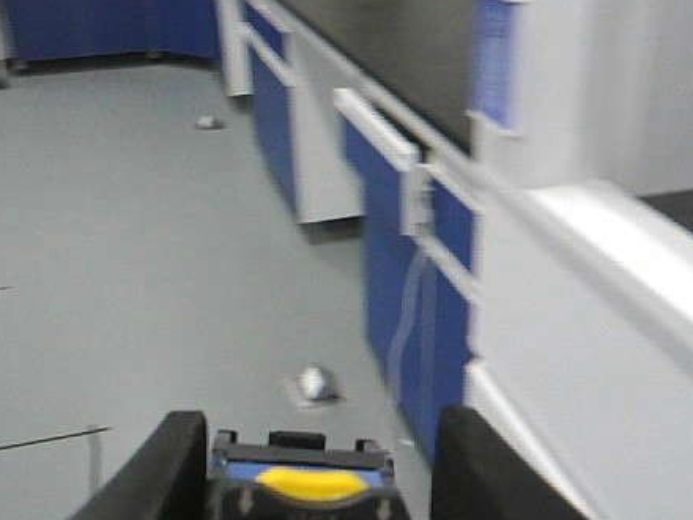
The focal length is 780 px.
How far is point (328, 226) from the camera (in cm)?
261.1
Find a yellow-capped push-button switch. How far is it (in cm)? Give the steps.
Location: (298, 482)
Opposite edges: (257, 481), (367, 487)
Size in pixels = √((367 - 257)² + (487 - 481)²) = 110 px
Actual size ≈ 1.7 cm
Distance = focal length × actual size / size in pixels = 780 × 1.7 / 110 = 12.1 cm
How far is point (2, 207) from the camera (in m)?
2.87
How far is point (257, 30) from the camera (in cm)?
260.2
